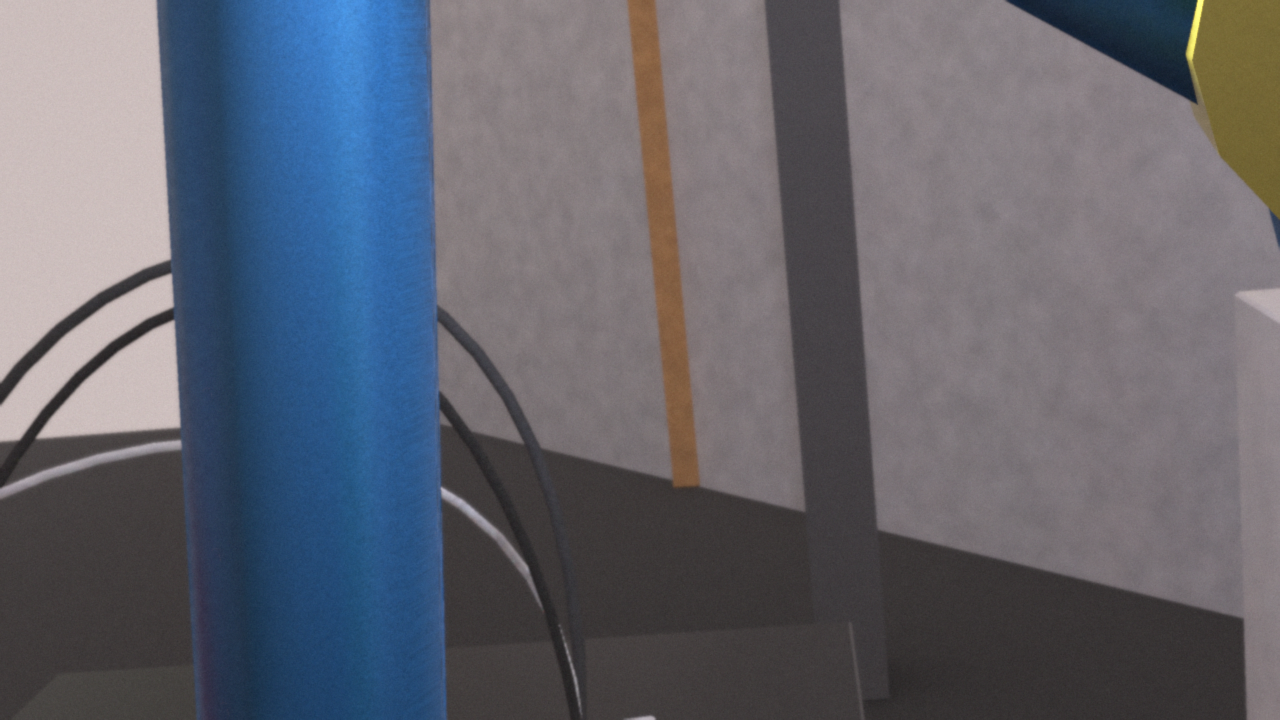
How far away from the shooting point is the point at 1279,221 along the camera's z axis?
0.47 meters

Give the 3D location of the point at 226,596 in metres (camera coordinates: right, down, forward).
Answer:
(-0.129, 0.074, 0.542)

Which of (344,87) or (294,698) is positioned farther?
(294,698)

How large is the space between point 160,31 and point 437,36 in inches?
166.43

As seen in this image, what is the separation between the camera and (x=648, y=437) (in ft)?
13.96

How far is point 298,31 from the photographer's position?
49.8 centimetres

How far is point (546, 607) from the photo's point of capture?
0.88 m

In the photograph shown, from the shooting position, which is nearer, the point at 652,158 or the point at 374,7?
the point at 374,7

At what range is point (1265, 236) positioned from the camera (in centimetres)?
280.5

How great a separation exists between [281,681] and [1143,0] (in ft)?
1.05

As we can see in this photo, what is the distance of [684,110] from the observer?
3903 millimetres

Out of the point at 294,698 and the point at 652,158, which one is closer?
the point at 294,698

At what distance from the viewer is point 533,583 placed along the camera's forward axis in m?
0.89

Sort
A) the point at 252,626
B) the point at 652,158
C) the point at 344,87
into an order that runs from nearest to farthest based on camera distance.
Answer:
the point at 344,87 → the point at 252,626 → the point at 652,158

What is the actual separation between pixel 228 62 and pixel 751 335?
3390mm

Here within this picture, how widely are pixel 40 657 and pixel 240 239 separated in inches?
122.58

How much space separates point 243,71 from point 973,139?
286.6cm

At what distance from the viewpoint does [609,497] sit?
411.2cm

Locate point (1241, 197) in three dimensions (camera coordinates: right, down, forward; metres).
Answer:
(0.975, -0.264, 2.826)

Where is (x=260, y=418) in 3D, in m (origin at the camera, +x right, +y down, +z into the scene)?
(-0.114, 0.018, 0.523)

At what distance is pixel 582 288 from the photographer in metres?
4.36

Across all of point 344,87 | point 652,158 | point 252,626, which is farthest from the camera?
point 652,158

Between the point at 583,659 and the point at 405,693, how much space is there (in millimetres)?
383
